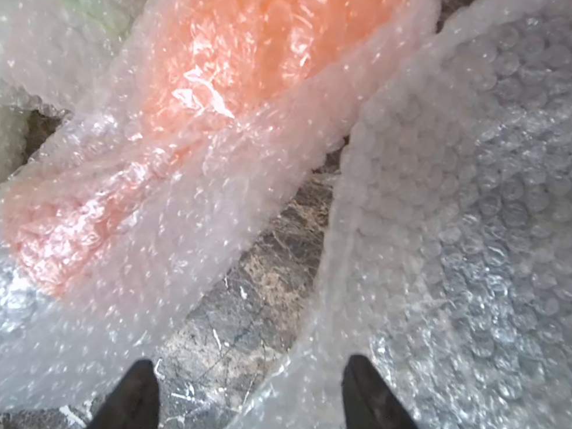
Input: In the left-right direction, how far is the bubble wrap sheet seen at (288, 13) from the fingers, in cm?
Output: Roughly 1.1cm right.
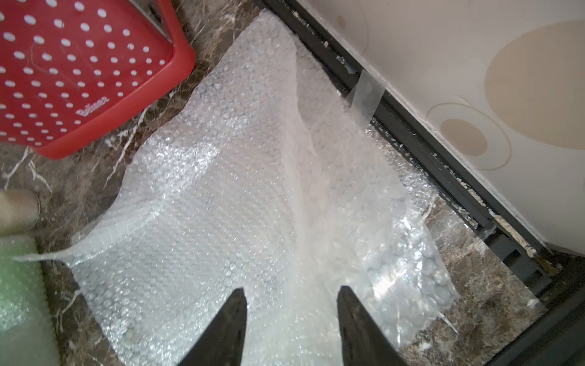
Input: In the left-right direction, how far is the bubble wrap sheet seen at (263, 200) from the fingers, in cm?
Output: Roughly 4.0cm left.
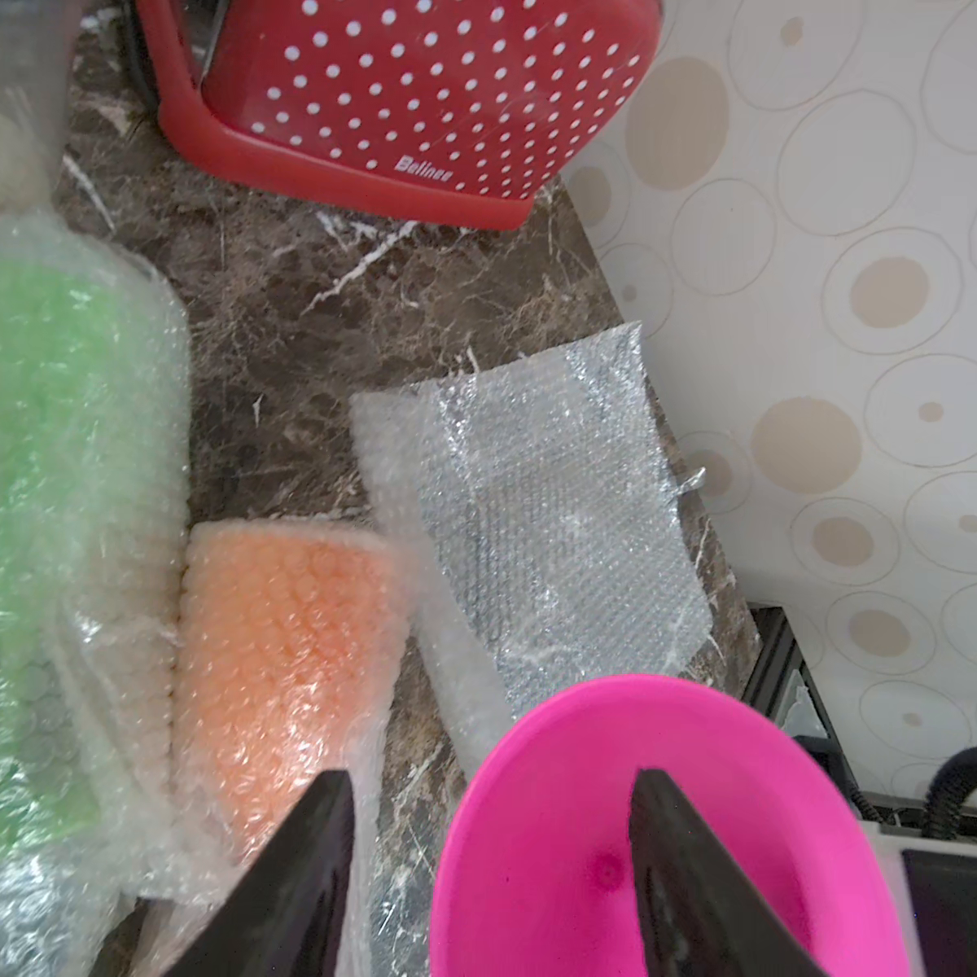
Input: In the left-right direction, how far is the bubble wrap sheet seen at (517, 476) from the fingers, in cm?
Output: Roughly 2.1cm right.
